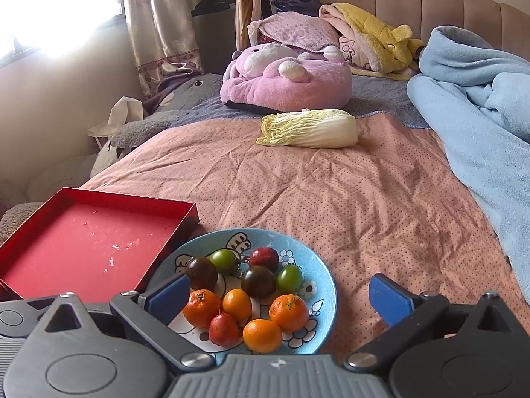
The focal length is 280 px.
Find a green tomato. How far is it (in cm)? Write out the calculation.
Location: (289, 278)
Endpoints: (276, 279), (302, 279)
Size in pixels = 302 - 276 = 26 px
Physical size ≈ 2.8 cm
Distance = focal length · physical size / size in pixels = 280 · 2.8 / 26 = 30.2 cm
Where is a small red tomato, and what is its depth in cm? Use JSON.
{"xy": [224, 329], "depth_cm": 24.0}
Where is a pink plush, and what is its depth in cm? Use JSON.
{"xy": [284, 80], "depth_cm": 62.9}
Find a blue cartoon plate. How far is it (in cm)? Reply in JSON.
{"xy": [323, 287], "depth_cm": 29.0}
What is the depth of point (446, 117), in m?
0.465
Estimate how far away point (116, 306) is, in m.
0.073
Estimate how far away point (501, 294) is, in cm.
24.6
